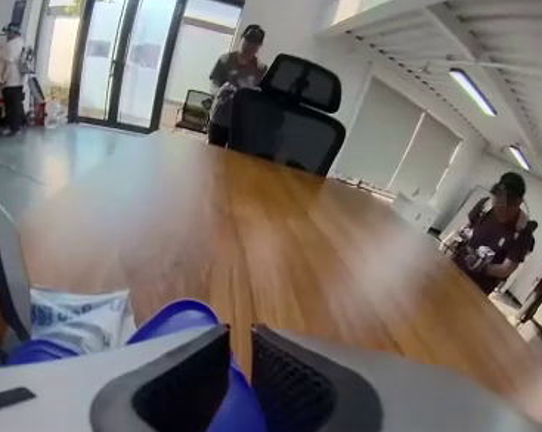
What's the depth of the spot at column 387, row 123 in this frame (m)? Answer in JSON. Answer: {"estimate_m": 3.800}
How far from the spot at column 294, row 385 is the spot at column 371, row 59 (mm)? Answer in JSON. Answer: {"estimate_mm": 4492}
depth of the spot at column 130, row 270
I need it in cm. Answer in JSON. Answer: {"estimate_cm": 20.7}
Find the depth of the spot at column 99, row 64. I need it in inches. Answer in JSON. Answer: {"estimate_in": 101.1}
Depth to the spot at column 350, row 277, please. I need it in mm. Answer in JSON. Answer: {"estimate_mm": 357}
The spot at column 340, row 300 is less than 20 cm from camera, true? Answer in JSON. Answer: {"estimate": false}
